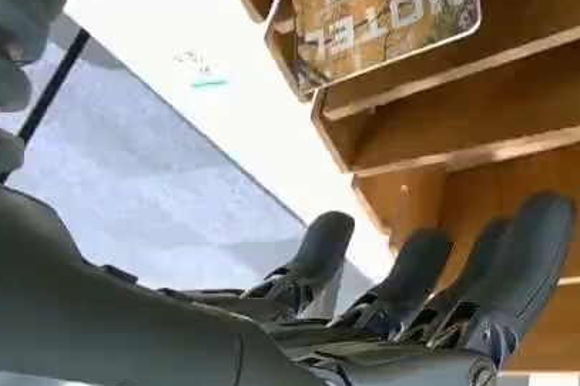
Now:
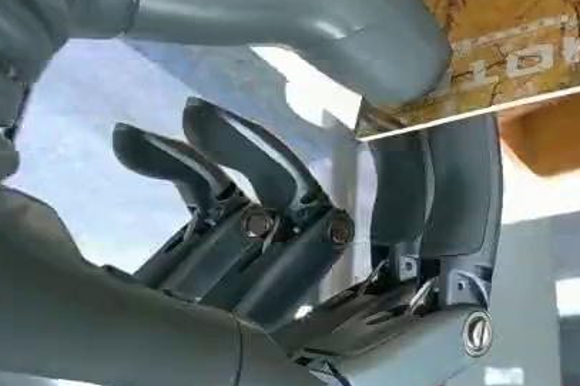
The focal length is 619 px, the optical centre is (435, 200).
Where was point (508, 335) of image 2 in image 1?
out of view
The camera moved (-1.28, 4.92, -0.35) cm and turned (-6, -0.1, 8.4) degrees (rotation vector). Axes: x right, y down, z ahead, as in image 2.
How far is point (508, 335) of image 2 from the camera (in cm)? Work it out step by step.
Match in image 1: out of view, so can't triangulate
Depth: about 108.6 cm
